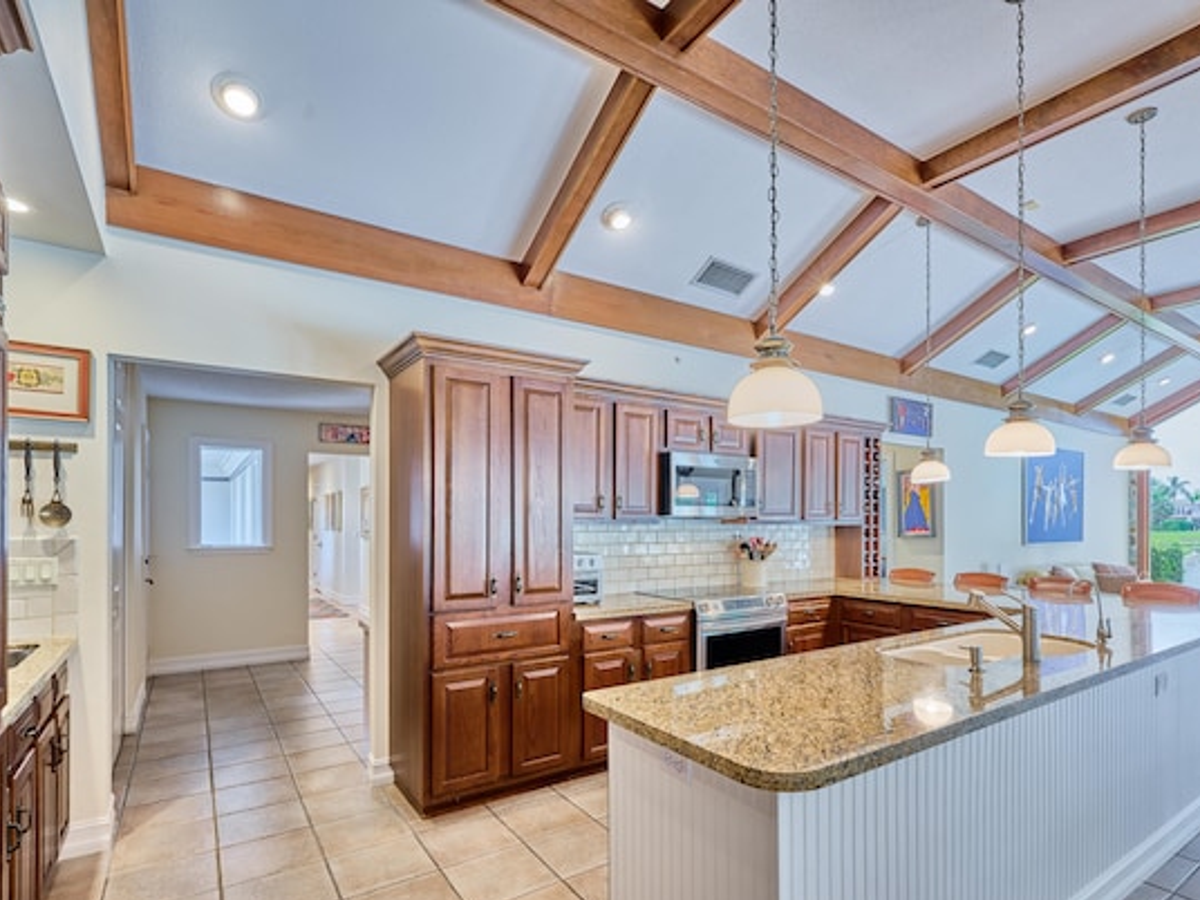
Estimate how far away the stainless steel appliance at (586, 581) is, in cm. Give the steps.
Endpoints: (587, 552), (587, 604)
Real span ≈ 31.7 cm
Span in the image = 604 - 552 = 52 px
Focal length ≈ 650 px
Distance = focal length × real span / span in the image = 650 × 31.7 / 52 = 396.2 cm
